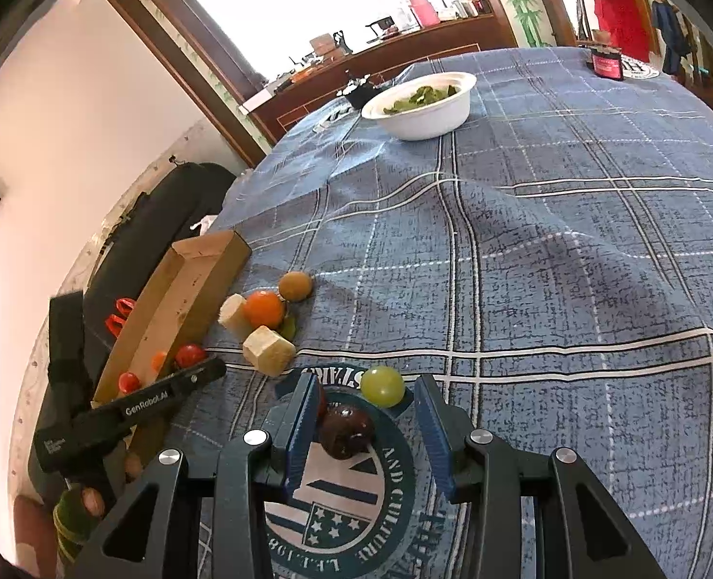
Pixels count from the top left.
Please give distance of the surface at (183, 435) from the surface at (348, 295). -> 8.2 inches
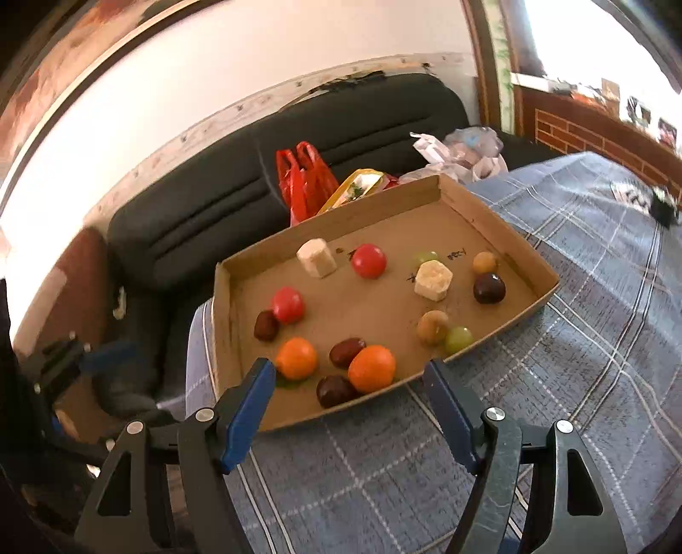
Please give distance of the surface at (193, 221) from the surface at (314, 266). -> 36.6 inches
